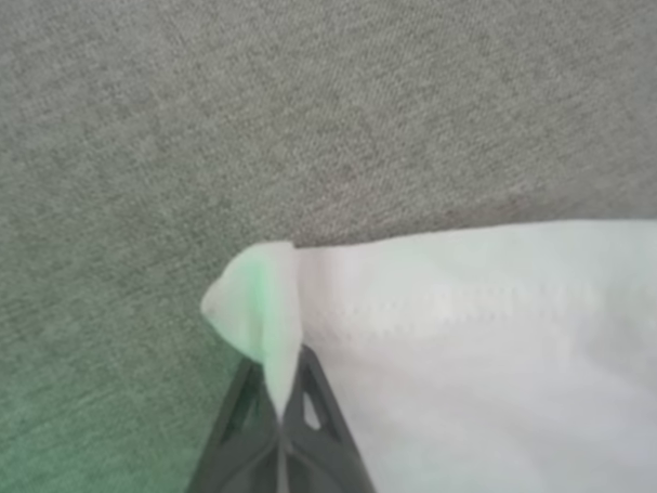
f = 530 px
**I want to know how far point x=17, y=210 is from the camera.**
9.2 centimeters

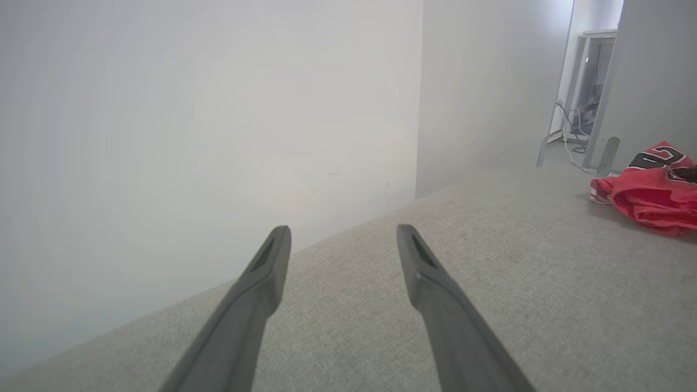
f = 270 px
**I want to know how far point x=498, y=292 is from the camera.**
21.2 centimeters

